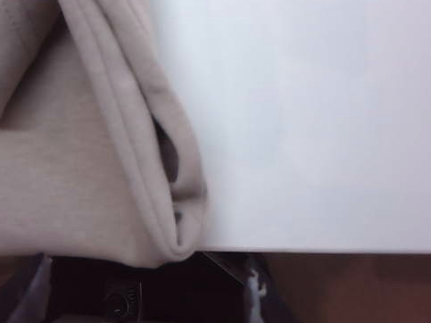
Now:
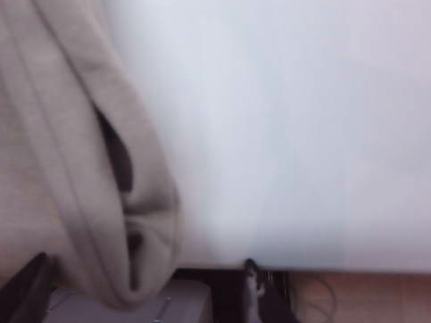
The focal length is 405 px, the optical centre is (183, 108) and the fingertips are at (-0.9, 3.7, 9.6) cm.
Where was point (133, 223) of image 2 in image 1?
[176, 205]
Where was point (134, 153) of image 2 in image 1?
[180, 152]
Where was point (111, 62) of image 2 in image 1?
[169, 87]
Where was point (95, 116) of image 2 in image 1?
[154, 124]
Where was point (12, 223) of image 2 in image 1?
[70, 212]
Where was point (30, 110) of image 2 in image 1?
[114, 117]
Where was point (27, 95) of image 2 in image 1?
[112, 107]
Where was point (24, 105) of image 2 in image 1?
[110, 114]
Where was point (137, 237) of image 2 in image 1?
[179, 215]
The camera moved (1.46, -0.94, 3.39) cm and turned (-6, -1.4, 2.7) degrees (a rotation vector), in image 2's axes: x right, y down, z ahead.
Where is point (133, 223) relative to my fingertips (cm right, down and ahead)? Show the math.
Same point in image 1: (176, 205)
Lens distortion: small
With the camera's turn undone = (176, 205) rotated by (6, 1.4, -2.7) degrees = (189, 161)
Shift in y = 161 - 223 = -62 px
Pixels from centre = 161 - 108 = 53 px
Depth = (focal length * move down - pixels from centre * move ahead) / shift = (405 * (-0.94) - 53 * 3.39) / (-62) = (-380.7 - 179.67) / (-62) = -560.37 / (-62) = 9.0 cm
Right of the camera = (x - centre x) * depth / focal length = (133 - 183) * 9.0 / 405 = -1.1 cm
Down from the camera = (y - centre y) * depth / focal length = (223 - 108) * 9.0 / 405 = 2.6 cm
From the fingertips = (right, down, depth) - fingertips = (-1.1, 2.6, 9.0) - (-0.9, 3.7, 9.6) = (-0.2, -1.1, -0.6) cm
Between the fingers? maybe
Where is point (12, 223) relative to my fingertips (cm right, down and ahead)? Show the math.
Same point in image 1: (70, 212)
Lens distortion: small
With the camera's turn undone = (70, 212) rotated by (6, 1.4, -2.7) degrees = (87, 172)
Shift in x = 87 - 12 = 75 px
Pixels from centre = 87 - 183 = -96 px
Depth = (focal length * move right - pixels from centre * move ahead) / shift = (405 * 1.46 - (-96) * 3.39) / 75 = (591.3 - (-325.44)) / 75 = 916.74 / 75 = 12.2 cm
Right of the camera = (x - centre x) * depth / focal length = (12 - 183) * 12.2 / 405 = -5.2 cm
Down from the camera = (y - centre y) * depth / focal length = (223 - 108) * 12.2 / 405 = 3.5 cm
From the fingertips = (right, down, depth) - fingertips = (-5.2, 3.5, 12.2) - (-0.9, 3.7, 9.6) = (-4.3, -0.2, 2.6) cm
Between the fingers? no
